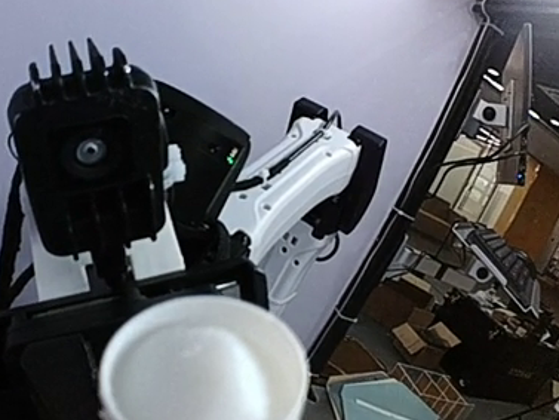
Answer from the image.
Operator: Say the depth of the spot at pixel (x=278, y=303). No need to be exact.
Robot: Approximately 0.54 m
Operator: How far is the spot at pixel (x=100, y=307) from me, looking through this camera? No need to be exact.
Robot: Approximately 0.15 m
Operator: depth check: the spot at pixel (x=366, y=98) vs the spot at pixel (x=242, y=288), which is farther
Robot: The spot at pixel (x=366, y=98)
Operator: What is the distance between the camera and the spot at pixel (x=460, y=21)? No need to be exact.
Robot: Approximately 0.76 m
